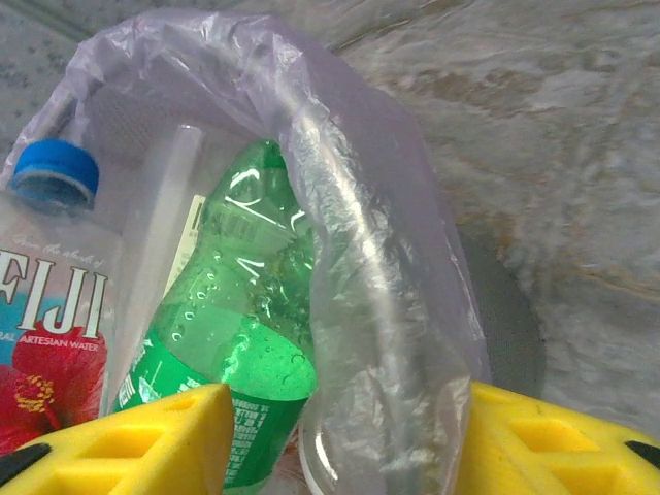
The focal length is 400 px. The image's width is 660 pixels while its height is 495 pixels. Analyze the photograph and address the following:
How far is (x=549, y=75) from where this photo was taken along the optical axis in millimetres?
329

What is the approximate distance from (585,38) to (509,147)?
0.099 metres

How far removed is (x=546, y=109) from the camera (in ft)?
1.072

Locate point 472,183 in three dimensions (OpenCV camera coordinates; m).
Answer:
(0.124, -0.057, 0.353)

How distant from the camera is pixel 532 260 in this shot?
0.316 meters

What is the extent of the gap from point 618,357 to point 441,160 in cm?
20.8

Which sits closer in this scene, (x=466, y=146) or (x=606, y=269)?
(x=606, y=269)

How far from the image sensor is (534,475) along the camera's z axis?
0.055 metres

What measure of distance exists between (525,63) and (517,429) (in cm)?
35.8

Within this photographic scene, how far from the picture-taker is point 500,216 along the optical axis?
335mm

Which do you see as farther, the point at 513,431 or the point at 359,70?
the point at 359,70

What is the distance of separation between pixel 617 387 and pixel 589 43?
261 mm

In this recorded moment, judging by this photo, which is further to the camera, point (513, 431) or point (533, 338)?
point (533, 338)

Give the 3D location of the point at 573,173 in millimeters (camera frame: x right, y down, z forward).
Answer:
(187, -57, 308)

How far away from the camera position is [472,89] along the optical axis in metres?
0.366

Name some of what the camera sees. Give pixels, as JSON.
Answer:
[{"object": "Fiji water bottle", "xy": [53, 299]}, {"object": "green bottle", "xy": [237, 308]}]

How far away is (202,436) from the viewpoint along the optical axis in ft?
0.244

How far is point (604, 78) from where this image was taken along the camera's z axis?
306 mm
